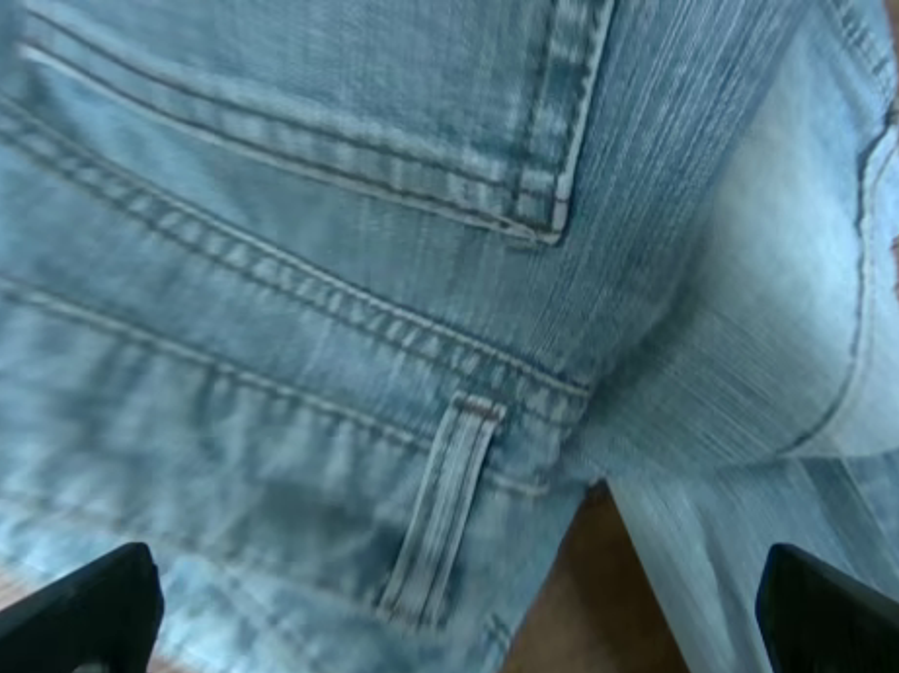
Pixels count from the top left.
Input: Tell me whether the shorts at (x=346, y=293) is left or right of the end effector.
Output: For alignment with the shorts at (x=346, y=293), the direction of travel is left.
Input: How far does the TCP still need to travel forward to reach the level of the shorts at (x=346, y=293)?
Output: Looking down the gripper's axis, the fingertips are behind the shorts at (x=346, y=293) by 4in.
